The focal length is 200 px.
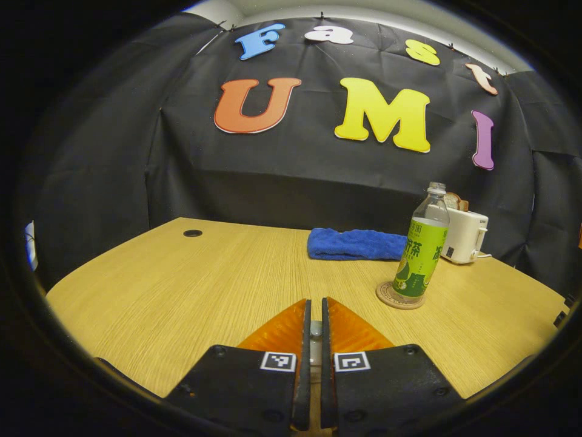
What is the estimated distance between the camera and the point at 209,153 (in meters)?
0.590

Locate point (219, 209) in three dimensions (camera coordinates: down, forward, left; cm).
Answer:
(-3.4, 62.4, 24.2)

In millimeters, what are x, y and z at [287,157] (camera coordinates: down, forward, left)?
(-212, 568, 16)

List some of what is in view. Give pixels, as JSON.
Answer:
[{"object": "water bottle", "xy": [422, 252]}]

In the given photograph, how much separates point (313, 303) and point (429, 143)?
663mm

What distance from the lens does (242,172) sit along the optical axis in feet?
1.923

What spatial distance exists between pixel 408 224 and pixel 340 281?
1.346 ft

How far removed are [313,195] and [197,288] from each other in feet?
1.417

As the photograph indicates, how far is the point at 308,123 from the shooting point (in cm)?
55.1

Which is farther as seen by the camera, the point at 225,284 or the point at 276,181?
the point at 276,181

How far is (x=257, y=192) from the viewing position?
0.593 m

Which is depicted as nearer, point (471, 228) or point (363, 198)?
point (471, 228)

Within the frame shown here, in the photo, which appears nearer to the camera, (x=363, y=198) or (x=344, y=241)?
(x=344, y=241)

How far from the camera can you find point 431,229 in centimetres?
19.7

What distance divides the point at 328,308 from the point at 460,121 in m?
0.868

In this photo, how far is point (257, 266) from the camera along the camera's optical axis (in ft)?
1.139

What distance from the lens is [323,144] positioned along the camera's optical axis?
0.552 metres

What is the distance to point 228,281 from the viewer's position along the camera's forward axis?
28.4 centimetres
